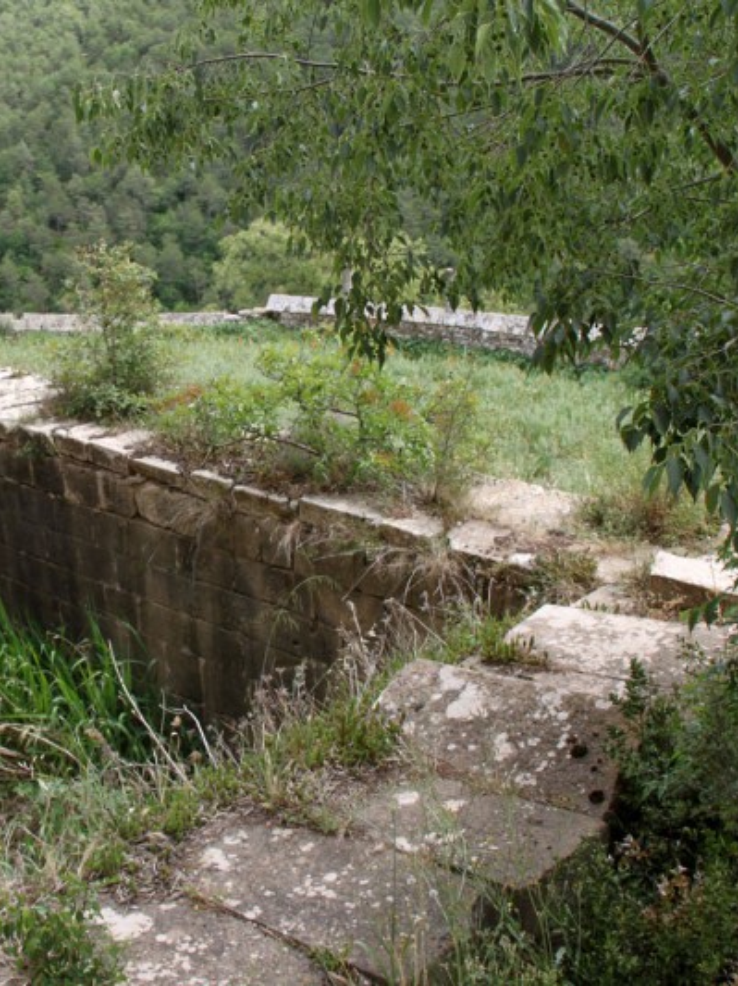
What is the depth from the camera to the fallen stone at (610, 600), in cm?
431.6
